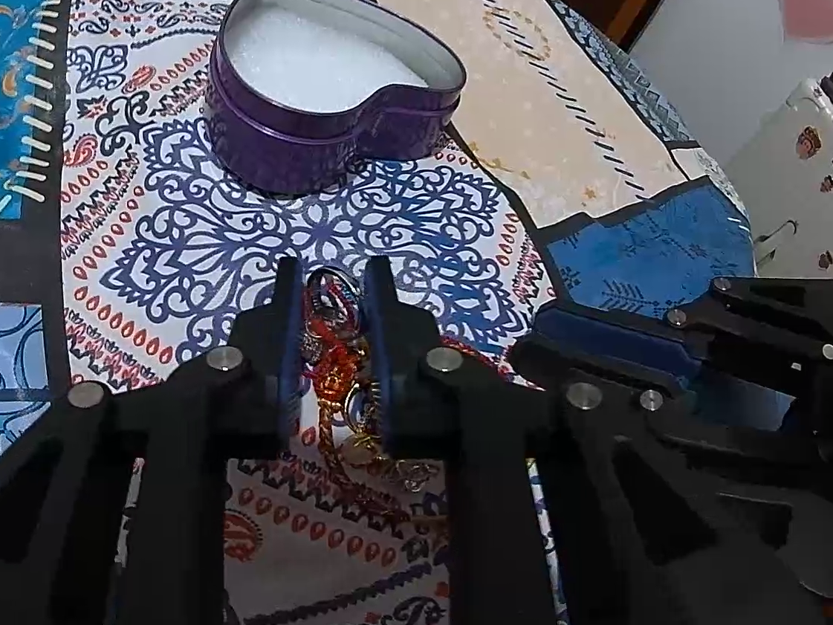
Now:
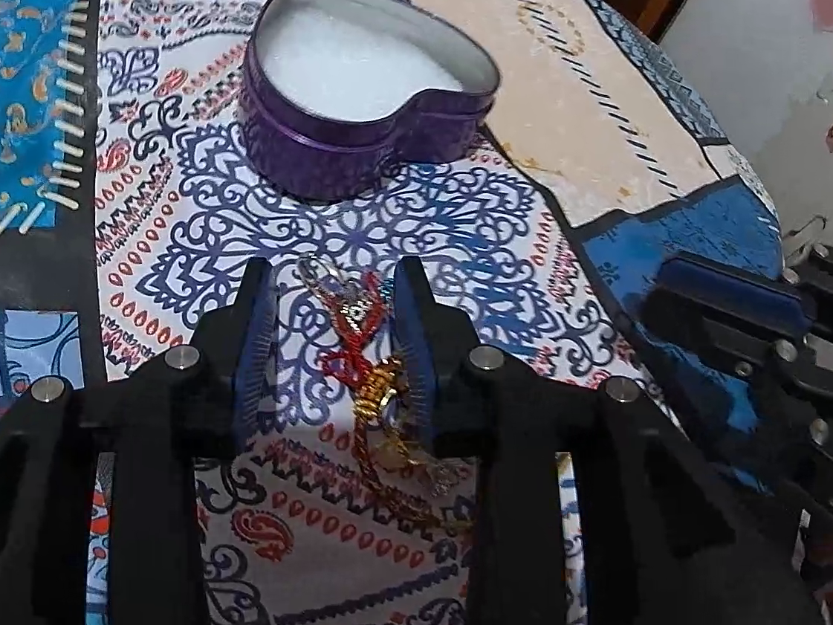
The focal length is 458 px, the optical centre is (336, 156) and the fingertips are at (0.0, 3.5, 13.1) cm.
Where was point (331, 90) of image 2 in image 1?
[297, 84]
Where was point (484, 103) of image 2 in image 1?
[449, 100]
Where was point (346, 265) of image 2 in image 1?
[311, 259]
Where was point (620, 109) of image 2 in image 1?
[587, 112]
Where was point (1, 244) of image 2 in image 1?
out of view
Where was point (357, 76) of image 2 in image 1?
[324, 72]
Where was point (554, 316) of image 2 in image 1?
[518, 316]
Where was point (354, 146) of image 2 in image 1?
[319, 139]
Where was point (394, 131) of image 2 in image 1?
[359, 124]
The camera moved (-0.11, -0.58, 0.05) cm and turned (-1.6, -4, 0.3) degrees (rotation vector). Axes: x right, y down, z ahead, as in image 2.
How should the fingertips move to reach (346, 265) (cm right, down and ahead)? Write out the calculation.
Match in image 1: (311, 259)
Lens distortion: small
Without the rotation = (311, 259) rotated by (1.6, 4, -0.3) degrees = (344, 246)
Parallax in y = 246 - 265 = -19 px
Pixels from centre = 246 - 156 = 90 px
Depth = (focal length * move down - pixels from centre * move ahead) / parallax = (458 * (-0.58) - 90 * 0.05) / (-19) = (-265.64 - 4.5) / (-19) = -270.14 / (-19) = 14.2 cm
Right of the camera = (x - centre x) * depth / focal length = (346 - 336) * 14.2 / 458 = 0.3 cm
Down from the camera = (y - centre y) * depth / focal length = (265 - 156) * 14.2 / 458 = 3.4 cm
From the fingertips = (right, down, depth) - fingertips = (0.3, 3.4, 14.2) - (0.0, 3.5, 13.1) = (0.3, -0.1, 1.1) cm
If I closed now, would that point be between the fingertips? maybe
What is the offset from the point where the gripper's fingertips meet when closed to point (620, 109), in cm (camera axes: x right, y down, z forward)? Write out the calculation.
Match in image 1: (587, 112)
Lens distortion: too large to triangulate
Depth ~ 23.4 cm
Right of the camera ~ 16.9 cm
Down from the camera ~ -2.8 cm
From the fingertips = (right, down, depth) - fingertips = (16.9, -2.8, 23.4) - (0.0, 3.5, 13.1) = (16.9, -6.3, 10.3) cm
If I closed now, would that point be between the fingertips? no
